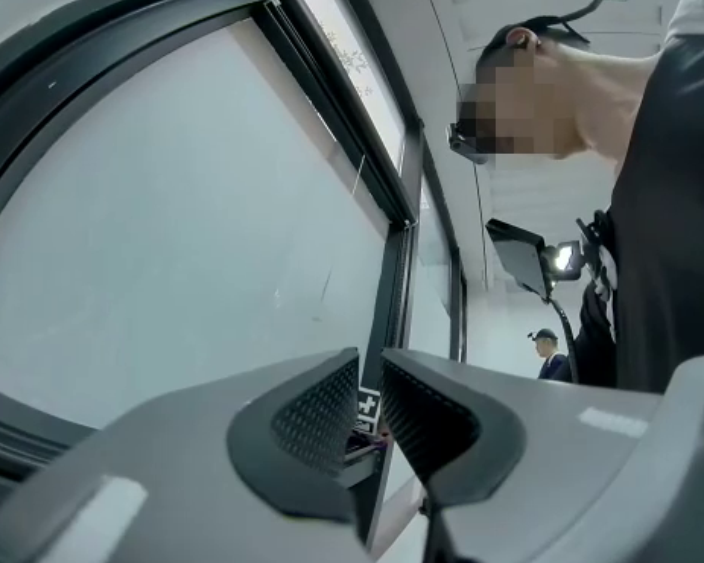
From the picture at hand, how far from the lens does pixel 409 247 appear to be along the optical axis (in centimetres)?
76.4

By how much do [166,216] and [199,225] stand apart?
49 millimetres

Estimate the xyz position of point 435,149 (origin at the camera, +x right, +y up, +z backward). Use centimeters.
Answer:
(55.8, 87.2, -130.9)

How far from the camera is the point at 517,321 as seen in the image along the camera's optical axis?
2.239m

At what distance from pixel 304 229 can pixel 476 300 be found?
104.78 inches

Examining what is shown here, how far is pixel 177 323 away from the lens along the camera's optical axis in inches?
10.83

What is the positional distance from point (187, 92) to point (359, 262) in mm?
535

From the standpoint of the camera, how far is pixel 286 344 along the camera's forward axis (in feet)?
1.411

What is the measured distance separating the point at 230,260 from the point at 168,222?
0.106m

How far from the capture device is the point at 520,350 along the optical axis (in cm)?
210.4

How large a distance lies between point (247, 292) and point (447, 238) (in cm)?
207.7

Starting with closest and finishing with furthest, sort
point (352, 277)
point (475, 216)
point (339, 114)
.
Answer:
point (339, 114), point (352, 277), point (475, 216)

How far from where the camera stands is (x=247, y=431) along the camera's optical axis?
0.056m

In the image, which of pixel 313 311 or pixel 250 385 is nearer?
pixel 250 385

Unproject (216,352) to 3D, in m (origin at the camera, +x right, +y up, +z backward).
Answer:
(-0.203, -0.111, -0.323)

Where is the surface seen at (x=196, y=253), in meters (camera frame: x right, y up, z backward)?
(-0.219, 0.033, -0.292)

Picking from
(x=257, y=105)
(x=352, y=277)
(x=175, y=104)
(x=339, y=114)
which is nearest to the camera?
(x=175, y=104)

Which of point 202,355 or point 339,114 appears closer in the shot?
point 202,355

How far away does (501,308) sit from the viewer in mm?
2390

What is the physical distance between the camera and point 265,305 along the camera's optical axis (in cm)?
39.1

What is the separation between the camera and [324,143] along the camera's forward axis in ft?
1.621

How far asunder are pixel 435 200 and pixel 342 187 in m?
1.398
